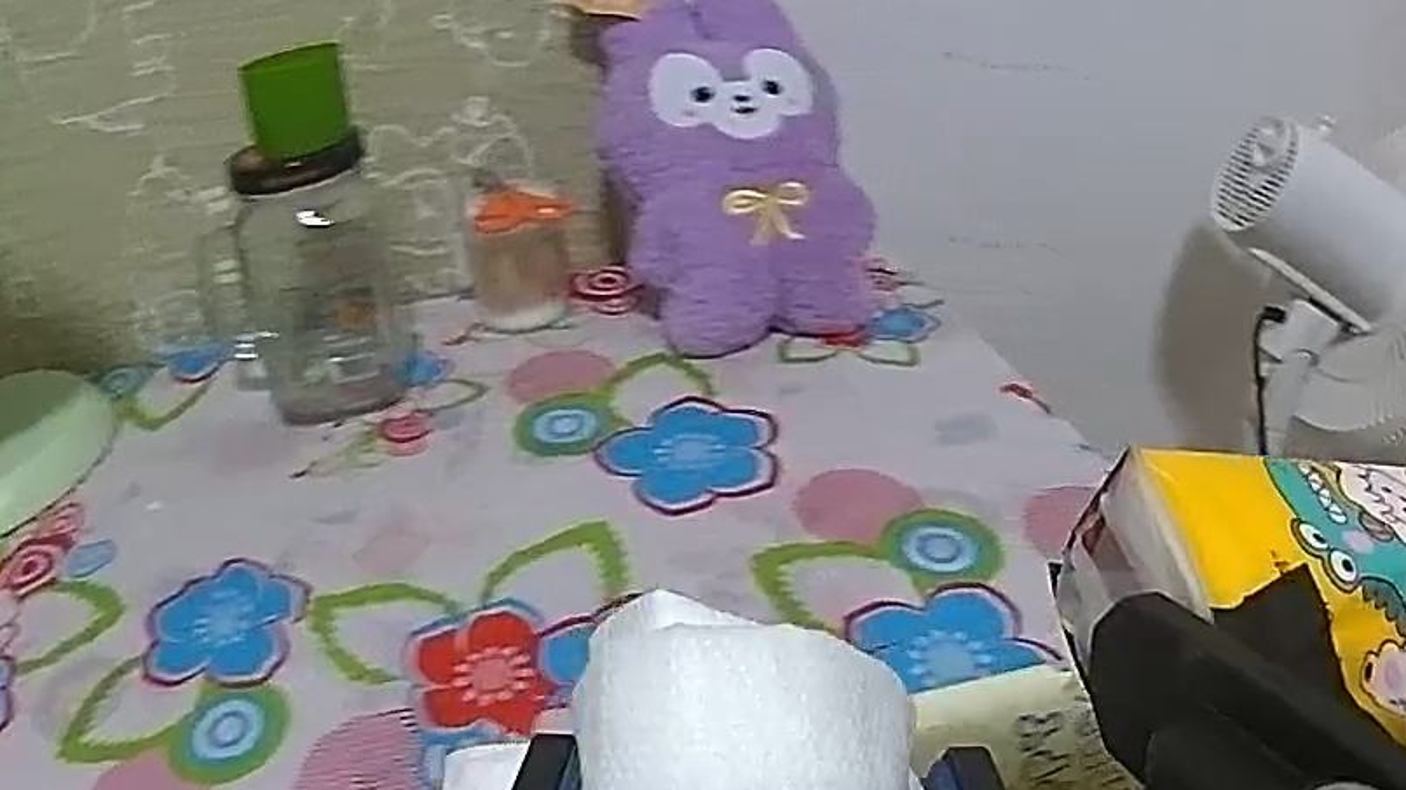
How wide is the purple plush rabbit from the gripper's point of view? Report lengths in meters.
0.116m
